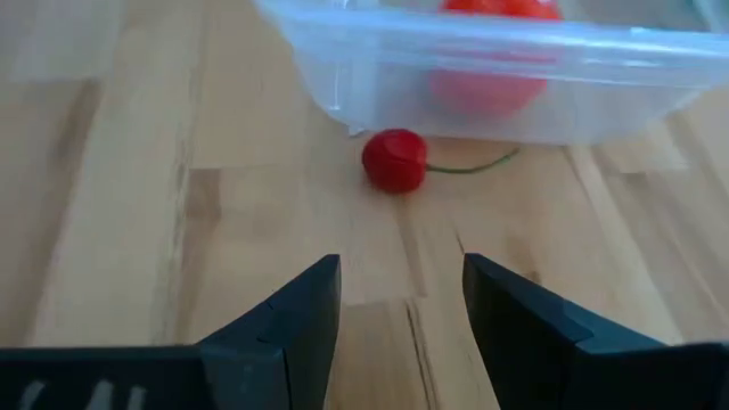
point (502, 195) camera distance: 16.1 centimetres
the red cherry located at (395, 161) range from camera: 14.4 centimetres
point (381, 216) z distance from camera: 15.2 centimetres
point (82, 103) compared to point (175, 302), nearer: point (175, 302)
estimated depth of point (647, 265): 14.9 centimetres
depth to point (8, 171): 15.2 centimetres
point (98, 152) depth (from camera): 16.0 centimetres
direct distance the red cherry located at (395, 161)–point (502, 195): 5.2 centimetres
